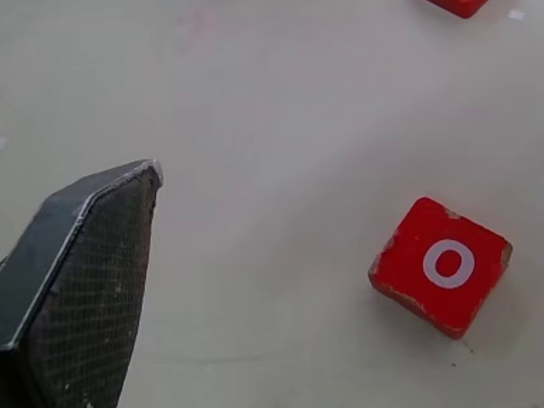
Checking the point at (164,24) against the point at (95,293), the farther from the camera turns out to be the point at (164,24).
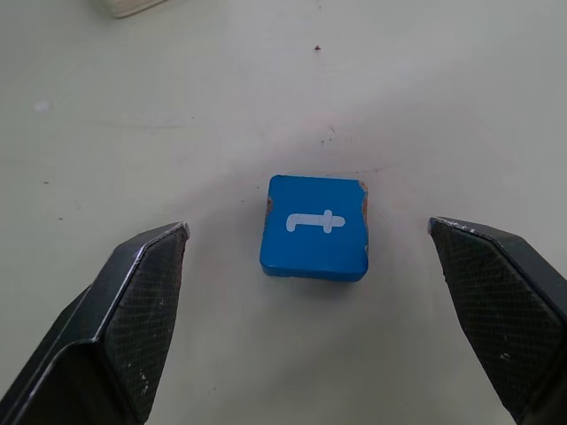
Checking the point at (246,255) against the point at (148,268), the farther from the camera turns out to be the point at (246,255).
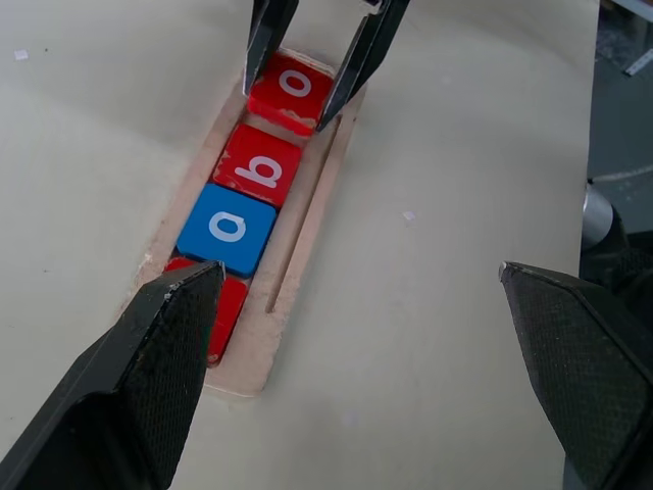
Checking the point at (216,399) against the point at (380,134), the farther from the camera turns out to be the point at (380,134).
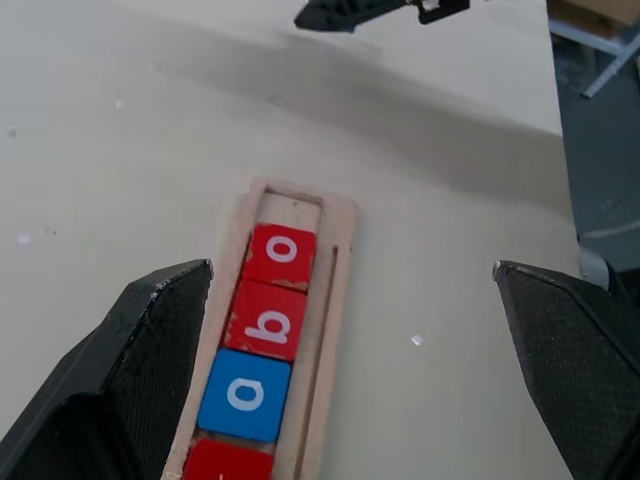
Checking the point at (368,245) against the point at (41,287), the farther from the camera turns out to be the point at (368,245).
